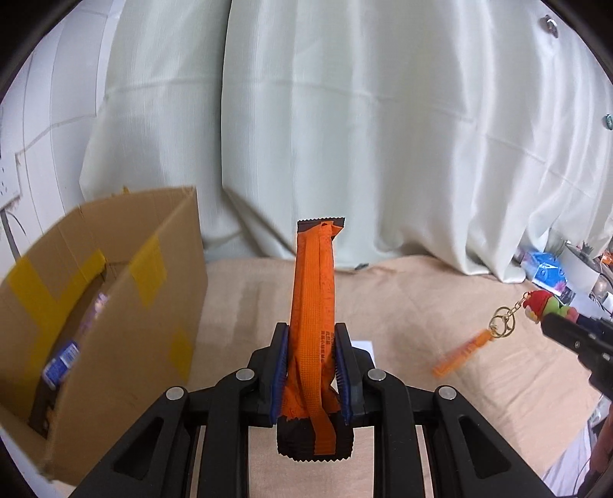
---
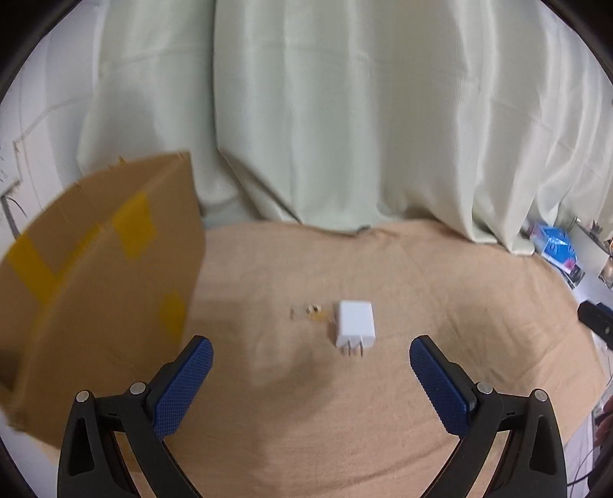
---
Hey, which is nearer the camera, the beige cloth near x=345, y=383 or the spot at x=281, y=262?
The beige cloth near x=345, y=383 sits closer.
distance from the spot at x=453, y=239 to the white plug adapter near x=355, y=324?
Close to 29.5 cm.
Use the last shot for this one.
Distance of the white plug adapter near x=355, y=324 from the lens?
23.4 cm.
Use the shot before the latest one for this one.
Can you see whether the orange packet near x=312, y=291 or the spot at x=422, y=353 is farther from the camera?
The spot at x=422, y=353 sits farther back.
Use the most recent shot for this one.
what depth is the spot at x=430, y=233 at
It's 39.7 cm away.
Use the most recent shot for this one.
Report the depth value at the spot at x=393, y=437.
I'd estimate 16.2 cm.
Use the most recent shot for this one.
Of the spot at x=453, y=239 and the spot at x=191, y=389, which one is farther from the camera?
My answer is the spot at x=453, y=239.
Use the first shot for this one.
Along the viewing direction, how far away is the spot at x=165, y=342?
17.3 cm.
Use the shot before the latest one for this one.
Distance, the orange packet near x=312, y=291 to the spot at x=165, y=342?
Estimated: 15.3 cm.
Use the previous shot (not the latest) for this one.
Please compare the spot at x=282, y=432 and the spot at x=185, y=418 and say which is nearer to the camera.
The spot at x=185, y=418 is nearer.
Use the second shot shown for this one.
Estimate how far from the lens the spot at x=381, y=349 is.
It's 23.4 cm away.
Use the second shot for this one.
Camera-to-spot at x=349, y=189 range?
Looks like 38.2 cm.
